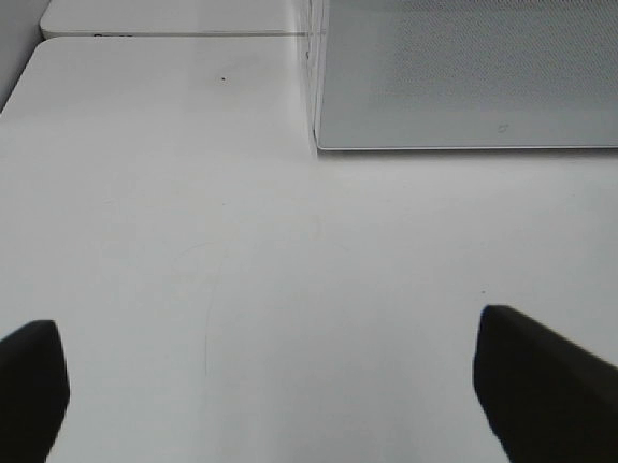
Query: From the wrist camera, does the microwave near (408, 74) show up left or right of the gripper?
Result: right
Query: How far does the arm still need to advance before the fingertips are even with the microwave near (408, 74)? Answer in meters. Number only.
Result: 0.381
